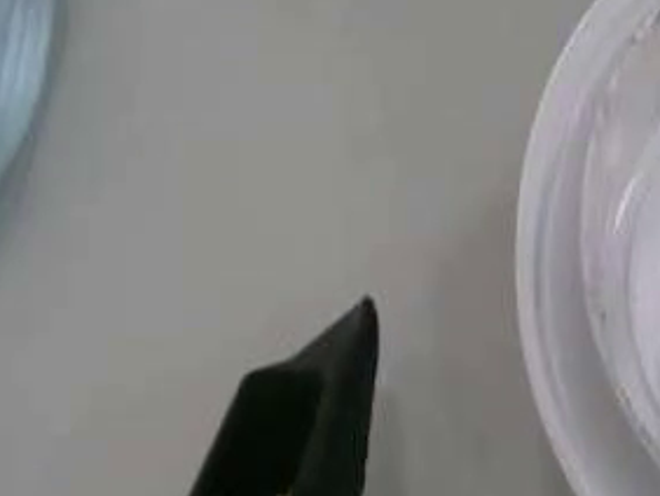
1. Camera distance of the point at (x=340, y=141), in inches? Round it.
7 in
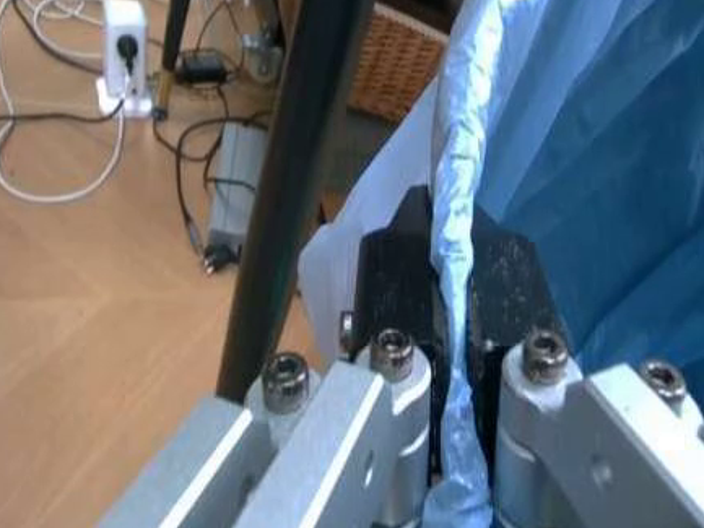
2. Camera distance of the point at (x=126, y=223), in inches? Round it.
37 in
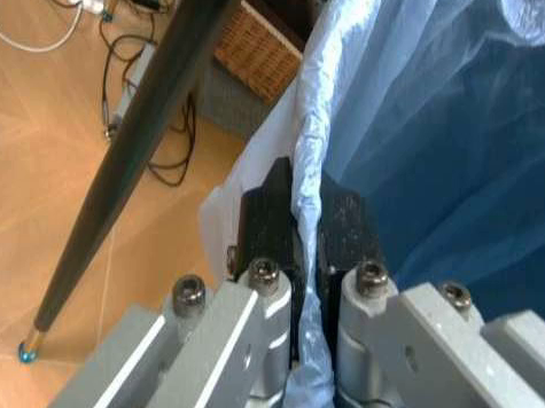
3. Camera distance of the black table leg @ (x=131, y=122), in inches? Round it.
16 in
